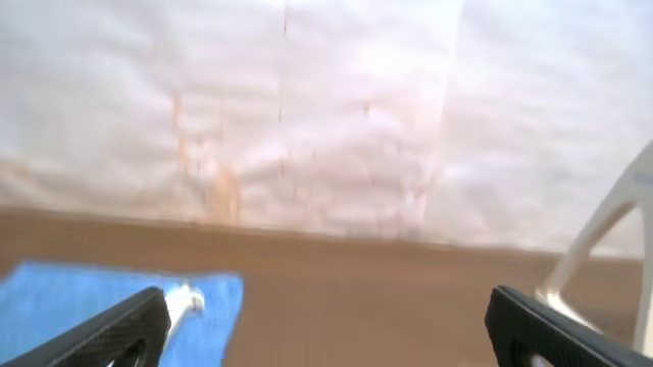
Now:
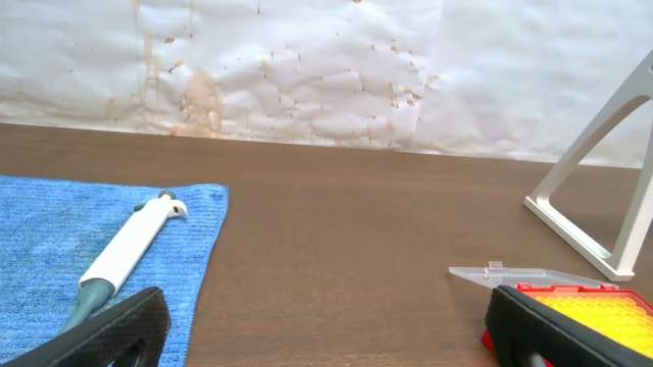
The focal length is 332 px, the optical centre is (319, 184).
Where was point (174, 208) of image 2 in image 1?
[193, 299]
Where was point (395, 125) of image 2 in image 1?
[403, 217]
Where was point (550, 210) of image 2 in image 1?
[560, 305]
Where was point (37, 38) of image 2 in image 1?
[88, 139]
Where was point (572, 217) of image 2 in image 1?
[588, 315]
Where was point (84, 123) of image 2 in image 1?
[114, 211]
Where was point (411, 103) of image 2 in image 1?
[418, 196]
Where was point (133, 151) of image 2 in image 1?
[156, 239]
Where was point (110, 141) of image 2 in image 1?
[137, 228]
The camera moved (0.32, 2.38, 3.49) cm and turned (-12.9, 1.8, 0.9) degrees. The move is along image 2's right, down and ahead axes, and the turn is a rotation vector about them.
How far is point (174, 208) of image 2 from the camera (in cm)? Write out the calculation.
Same point in image 1: (193, 299)
Lens distortion: small
Corrected for the turn = (193, 299) rotated by (12.9, -1.8, -0.9) degrees = (189, 223)
Shift in x = 189 − 174 = 15 px
Pixels from centre = 189 − 319 = -130 px
Depth = (focal length × move right − pixels from centre × move ahead) / shift = (332 × 0.32 − (-130) × 3.49) / 15 = (106.24 − (-453.7)) / 15 = 559.94 / 15 = 37.3 cm
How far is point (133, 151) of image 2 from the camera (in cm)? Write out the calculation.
Same point in image 1: (156, 239)
Lens distortion: small
Corrected for the turn = (156, 239) rotated by (12.9, -1.8, -0.9) degrees = (145, 167)
Shift in y = 167 − 151 = 16 px
Pixels from centre = 167 − 184 = -17 px
Depth = (focal length × move down − pixels from centre × move ahead) / shift = (332 × 2.38 − (-17) × 3.49) / 16 = (790.16 − (-59.33)) / 16 = 849.49 / 16 = 53.1 cm
